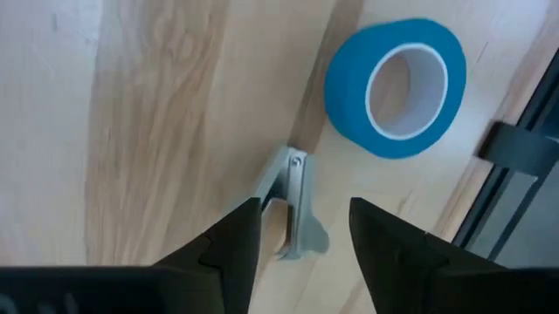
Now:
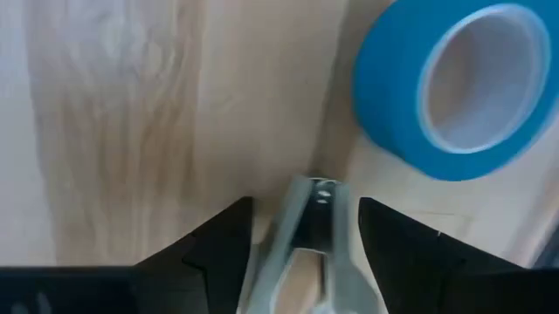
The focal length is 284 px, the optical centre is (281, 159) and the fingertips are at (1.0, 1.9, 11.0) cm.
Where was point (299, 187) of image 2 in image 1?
[279, 153]
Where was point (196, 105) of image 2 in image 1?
[211, 84]
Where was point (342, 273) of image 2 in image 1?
[305, 223]
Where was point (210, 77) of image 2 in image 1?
[225, 65]
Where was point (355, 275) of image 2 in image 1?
[314, 225]
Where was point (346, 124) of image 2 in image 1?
[317, 111]
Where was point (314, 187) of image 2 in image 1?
[291, 155]
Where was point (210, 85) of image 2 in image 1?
[224, 72]
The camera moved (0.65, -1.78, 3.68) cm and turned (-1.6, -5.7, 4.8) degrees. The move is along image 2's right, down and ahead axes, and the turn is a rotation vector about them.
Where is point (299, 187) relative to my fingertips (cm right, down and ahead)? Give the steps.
Match in image 1: (279, 153)
Lens distortion: small
With the camera's turn undone = (279, 153) rotated by (1.6, 5.7, -4.8) degrees = (306, 144)
Shift in y = 144 − 187 = -43 px
Pixels from centre = 144 − 159 = -15 px
Depth = (focal length × move down − pixels from centre × move ahead) / shift = (284 × (-1.78) − (-15) × 3.68) / (-43) = (-505.52 − (-55.2)) / (-43) = -450.32 / (-43) = 10.5 cm
Right of the camera = (x − centre x) × depth / focal length = (299 − 281) × 10.5 / 284 = 0.7 cm
Down from the camera = (y − centre y) × depth / focal length = (187 − 159) × 10.5 / 284 = 1.0 cm
From the fingertips = (right, down, depth) − fingertips = (0.7, 1.0, 10.5) − (1.0, 1.9, 11.0) = (-0.3, -0.9, -0.5) cm
Between the fingers? yes
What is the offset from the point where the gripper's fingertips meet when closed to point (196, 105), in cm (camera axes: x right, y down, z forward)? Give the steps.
Match in image 1: (211, 84)
Lens distortion: small
With the camera's turn undone = (211, 84) rotated by (1.6, 5.7, -4.8) degrees = (234, 82)
Shift in x = 234 − 196 = 38 px
Pixels from centre = 234 − 281 = -47 px
Depth = (focal length × move right − pixels from centre × move ahead) / shift = (284 × 0.65 − (-47) × 3.68) / 38 = (184.6 − (-172.96)) / 38 = 357.56 / 38 = 9.4 cm
Right of the camera = (x − centre x) × depth / focal length = (196 − 281) × 9.4 / 284 = -2.8 cm
Down from the camera = (y − centre y) × depth / focal length = (105 − 159) × 9.4 / 284 = -1.8 cm
From the fingertips = (right, down, depth) − fingertips = (-2.8, -1.8, 9.4) − (1.0, 1.9, 11.0) = (-3.8, -3.7, -1.6) cm
Between the fingers? no
